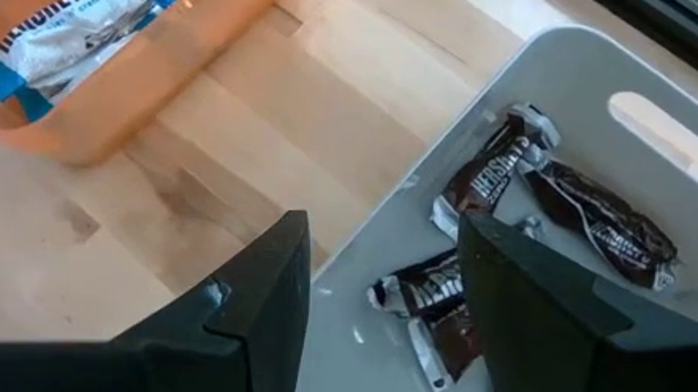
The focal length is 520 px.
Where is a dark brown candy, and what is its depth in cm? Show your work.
Location: (581, 206)
Edge pixels: (540, 171), (673, 276)
Size in the image = √((673 − 540)² + (276 − 171)²) = 169 px
True size ≈ 7.5 cm
Depth = focal length × true size / size in the image = 520 × 7.5 / 169 = 23.1 cm
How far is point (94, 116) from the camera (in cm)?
20.9
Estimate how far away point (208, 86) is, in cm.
26.4
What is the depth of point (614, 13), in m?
0.298
